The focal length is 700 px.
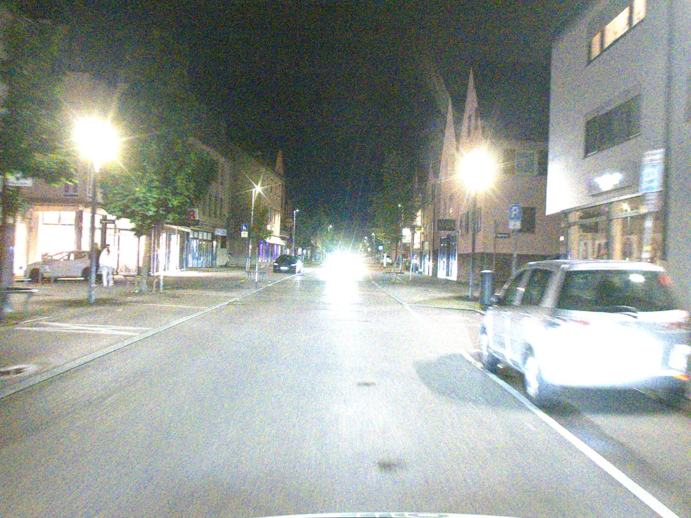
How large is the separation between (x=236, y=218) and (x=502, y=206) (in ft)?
118

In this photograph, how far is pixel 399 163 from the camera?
41.6 m

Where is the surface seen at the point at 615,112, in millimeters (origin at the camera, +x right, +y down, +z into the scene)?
(7785, -4015, 19942)

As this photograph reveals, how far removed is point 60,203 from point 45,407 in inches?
1266

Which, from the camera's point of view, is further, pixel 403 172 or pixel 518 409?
pixel 403 172

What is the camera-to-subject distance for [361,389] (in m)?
8.23

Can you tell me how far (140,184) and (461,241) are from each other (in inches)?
967

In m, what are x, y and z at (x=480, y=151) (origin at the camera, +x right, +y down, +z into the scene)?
(7.42, -5.68, 38.33)

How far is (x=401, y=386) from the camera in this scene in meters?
8.51

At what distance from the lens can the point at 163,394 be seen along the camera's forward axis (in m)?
7.72

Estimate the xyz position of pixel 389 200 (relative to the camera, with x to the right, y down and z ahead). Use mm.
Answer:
(2560, -3235, 40210)

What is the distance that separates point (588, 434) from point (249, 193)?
62.0 m

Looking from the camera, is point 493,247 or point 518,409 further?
point 493,247

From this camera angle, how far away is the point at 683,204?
15.9m

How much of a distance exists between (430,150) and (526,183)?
22.9 metres

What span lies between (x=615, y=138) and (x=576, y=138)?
2.59 m

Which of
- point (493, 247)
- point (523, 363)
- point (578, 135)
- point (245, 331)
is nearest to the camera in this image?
point (523, 363)

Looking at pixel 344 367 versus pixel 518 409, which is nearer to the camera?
pixel 518 409

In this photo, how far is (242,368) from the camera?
970 centimetres

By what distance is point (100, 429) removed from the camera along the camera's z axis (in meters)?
6.18

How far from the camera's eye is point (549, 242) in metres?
36.5

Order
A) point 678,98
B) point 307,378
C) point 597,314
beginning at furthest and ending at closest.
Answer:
point 678,98
point 307,378
point 597,314

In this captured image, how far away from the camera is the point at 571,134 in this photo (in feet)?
76.1
